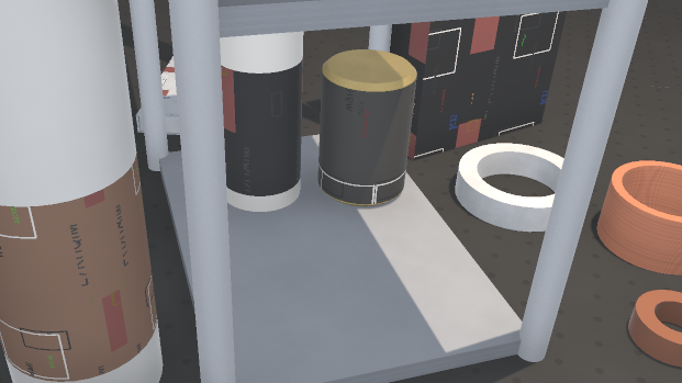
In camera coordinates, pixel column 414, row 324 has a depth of 48.0 cm.
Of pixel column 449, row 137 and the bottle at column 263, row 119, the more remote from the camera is pixel column 449, row 137.
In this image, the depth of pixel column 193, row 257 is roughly 34.8 cm.
